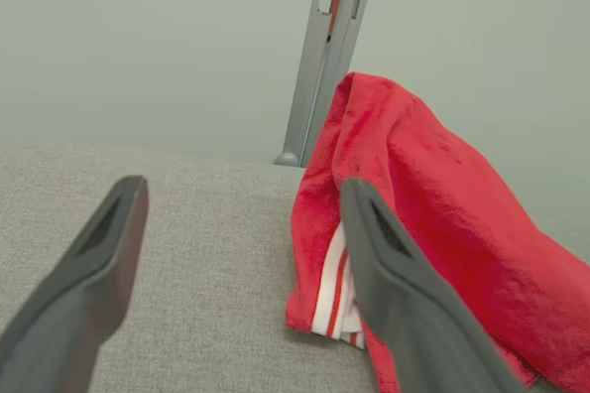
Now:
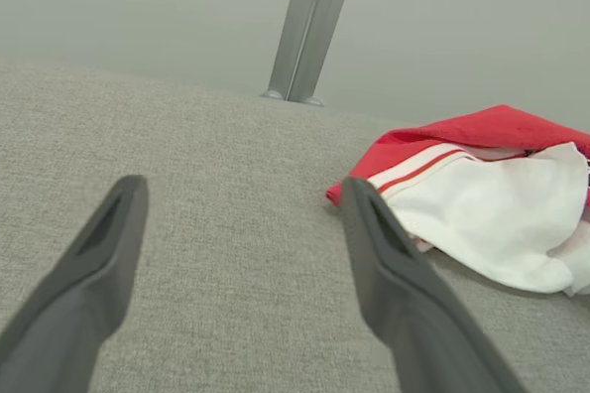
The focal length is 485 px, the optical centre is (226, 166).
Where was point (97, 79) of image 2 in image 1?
[131, 159]
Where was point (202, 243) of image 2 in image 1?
[235, 309]
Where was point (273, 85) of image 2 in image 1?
[286, 147]
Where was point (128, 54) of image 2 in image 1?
[151, 125]
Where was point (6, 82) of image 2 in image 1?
[53, 168]
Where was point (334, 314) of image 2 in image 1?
[354, 368]
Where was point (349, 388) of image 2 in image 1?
out of view
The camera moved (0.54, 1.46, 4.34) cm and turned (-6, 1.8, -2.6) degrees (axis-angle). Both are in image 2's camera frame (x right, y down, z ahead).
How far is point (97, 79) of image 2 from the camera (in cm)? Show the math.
In image 1: (131, 159)
Lens distortion: small
With the camera's turn undone = (131, 159) rotated by (6, -1.8, 2.6) degrees = (116, 103)
Disparity in y = 103 - 79 = 24 px
Pixels from centre = 103 - 166 = -63 px
Depth = (focal length * move down - pixels from centre * move ahead) / disparity = (485 * 1.46 - (-63) * 4.34) / 24 = (708.1 - (-273.42)) / 24 = 981.52 / 24 = 40.9 cm
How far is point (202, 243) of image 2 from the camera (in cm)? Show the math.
In image 1: (235, 309)
Lens distortion: small
With the camera's turn undone = (235, 309) rotated by (6, -1.8, 2.6) degrees = (215, 255)
Disparity in x = 215 - 202 = 13 px
Pixels from centre = 215 - 226 = -11 px
Depth = (focal length * move right - pixels from centre * move ahead) / disparity = (485 * 0.54 - (-11) * 4.34) / 13 = (261.9 - (-47.74)) / 13 = 309.64 / 13 = 23.8 cm
